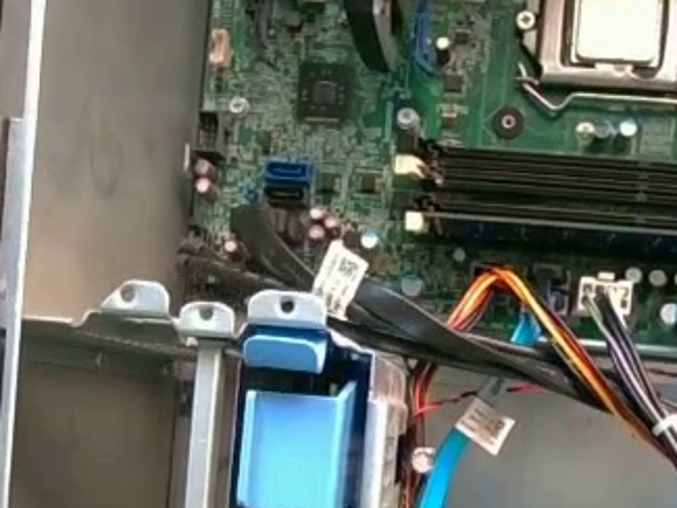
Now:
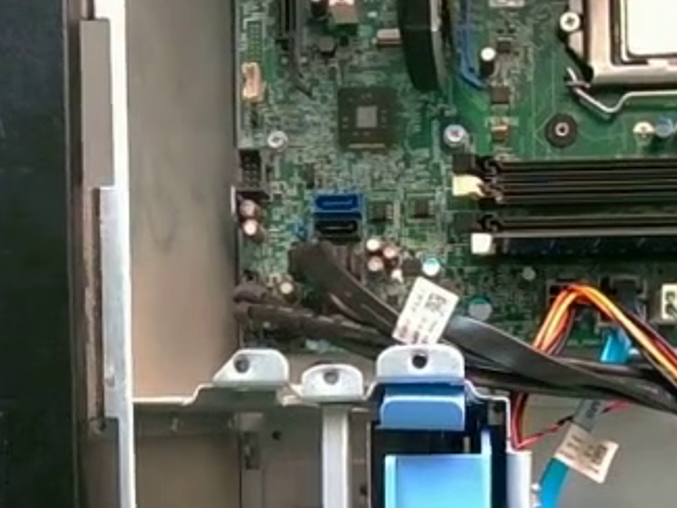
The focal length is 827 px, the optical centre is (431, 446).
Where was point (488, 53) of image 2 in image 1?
[443, 42]
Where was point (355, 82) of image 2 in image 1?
[317, 58]
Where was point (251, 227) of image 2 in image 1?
[203, 186]
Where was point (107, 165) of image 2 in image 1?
[19, 98]
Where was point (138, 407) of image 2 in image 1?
[31, 323]
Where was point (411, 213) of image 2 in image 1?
[357, 187]
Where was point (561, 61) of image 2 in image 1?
[514, 57]
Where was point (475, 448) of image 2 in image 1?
[336, 393]
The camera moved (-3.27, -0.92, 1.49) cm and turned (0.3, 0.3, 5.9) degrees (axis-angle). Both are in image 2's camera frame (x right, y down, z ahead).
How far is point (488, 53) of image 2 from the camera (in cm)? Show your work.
In image 1: (443, 42)
Lens distortion: small
Corrected for the turn = (443, 42) rotated by (-0.3, -0.3, -5.9) degrees = (397, 48)
Disparity in x = 397 - 488 = -91 px
Pixels from centre = 397 - 431 = -34 px
Depth = (focal length * move right - pixels from centre * move ahead) / disparity = (827 * (-3.27) - (-34) * 1.49) / (-91) = (-2704.29 - (-50.66)) / (-91) = -2653.63 / (-91) = 29.2 cm
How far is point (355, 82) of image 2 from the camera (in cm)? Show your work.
In image 1: (317, 58)
Lens distortion: small
Corrected for the turn = (317, 58) rotated by (-0.3, -0.3, -5.9) degrees = (274, 77)
Disparity in x = 274 - 355 = -81 px
Pixels from centre = 274 - 431 = -157 px
Depth = (focal length * move right - pixels from centre * move ahead) / disparity = (827 * (-3.27) - (-157) * 1.49) / (-81) = (-2704.29 - (-233.93)) / (-81) = -2470.36 / (-81) = 30.5 cm
